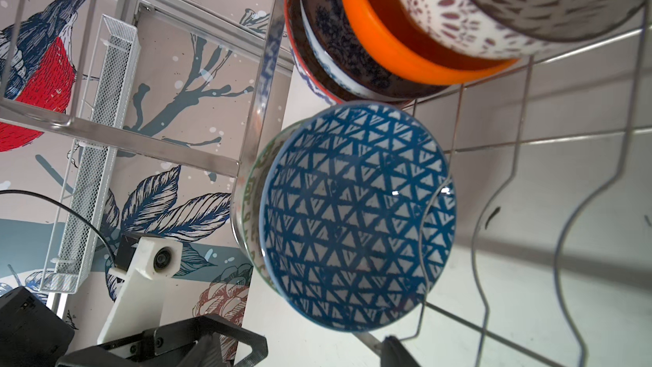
- the orange bowl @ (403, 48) ahead of fingertips along the tool axis: 6.8 cm
- sideways and up-down fingertip shift to the orange bowl: 4.7 cm to the right and 9.0 cm up
